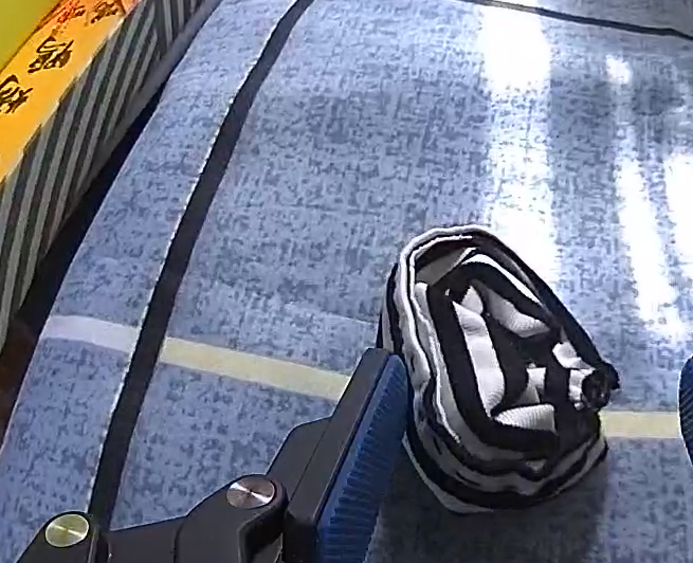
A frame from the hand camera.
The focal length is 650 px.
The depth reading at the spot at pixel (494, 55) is 8.1 inches.
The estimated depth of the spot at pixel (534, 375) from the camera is 4.9 inches.
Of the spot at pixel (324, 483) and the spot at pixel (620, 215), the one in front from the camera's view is the spot at pixel (324, 483).
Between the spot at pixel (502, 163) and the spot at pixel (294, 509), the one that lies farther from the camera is the spot at pixel (502, 163).
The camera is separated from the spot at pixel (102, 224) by 7.2 inches.
